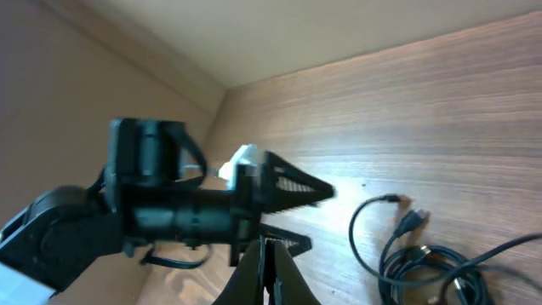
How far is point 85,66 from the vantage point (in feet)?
2.413

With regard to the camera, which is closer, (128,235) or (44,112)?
(128,235)

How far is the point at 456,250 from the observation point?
1.128 feet

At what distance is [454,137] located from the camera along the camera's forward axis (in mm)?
403

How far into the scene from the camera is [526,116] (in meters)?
0.354

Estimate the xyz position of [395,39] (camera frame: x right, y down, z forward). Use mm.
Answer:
(244, -222, 542)

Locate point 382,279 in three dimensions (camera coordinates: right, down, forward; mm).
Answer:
(149, 171, 370)

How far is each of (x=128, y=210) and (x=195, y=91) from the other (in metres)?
0.739

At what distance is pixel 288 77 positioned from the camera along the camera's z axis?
0.772 m

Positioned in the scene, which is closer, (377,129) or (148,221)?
(148,221)

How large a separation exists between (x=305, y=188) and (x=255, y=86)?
656 millimetres

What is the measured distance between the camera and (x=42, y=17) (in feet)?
2.207

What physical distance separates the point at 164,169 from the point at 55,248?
4.06 inches

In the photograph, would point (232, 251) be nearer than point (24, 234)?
No

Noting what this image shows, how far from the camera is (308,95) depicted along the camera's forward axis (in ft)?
2.216

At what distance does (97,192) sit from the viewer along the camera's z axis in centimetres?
26.2

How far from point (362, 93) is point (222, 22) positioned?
14.83 inches

